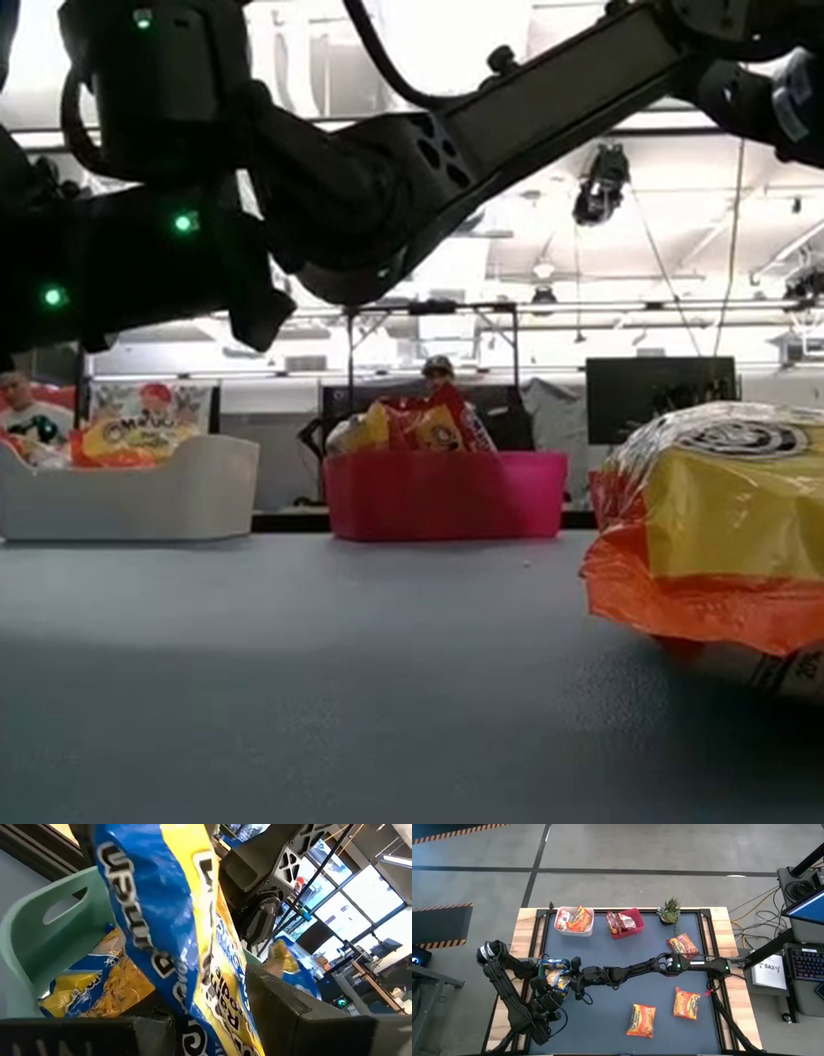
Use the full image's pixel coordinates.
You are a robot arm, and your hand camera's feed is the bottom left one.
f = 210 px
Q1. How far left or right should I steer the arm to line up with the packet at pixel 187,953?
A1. Left: 0.6 in.

